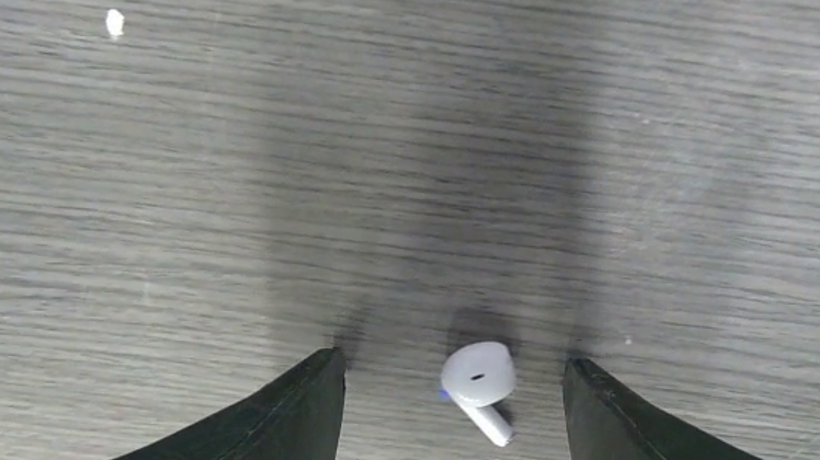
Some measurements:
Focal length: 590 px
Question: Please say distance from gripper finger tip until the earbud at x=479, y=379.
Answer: approximately 8 millimetres

